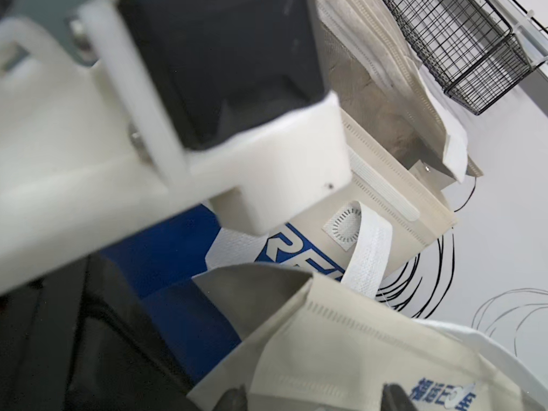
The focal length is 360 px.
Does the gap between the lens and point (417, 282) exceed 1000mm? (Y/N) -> N
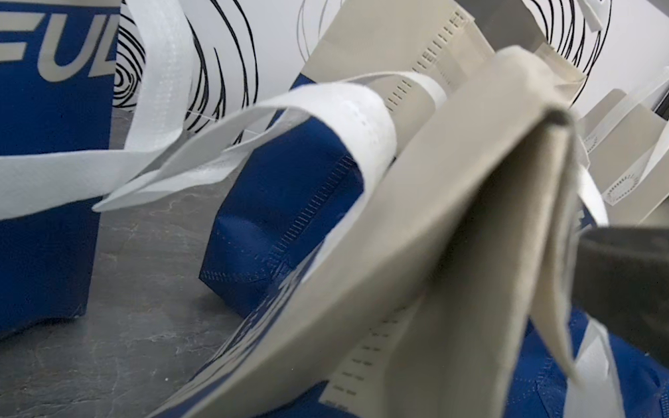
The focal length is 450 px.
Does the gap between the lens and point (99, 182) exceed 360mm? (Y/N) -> N
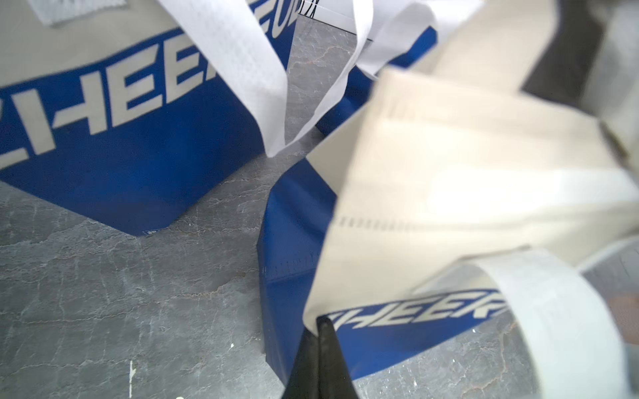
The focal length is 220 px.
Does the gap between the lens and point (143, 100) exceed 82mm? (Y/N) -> Y
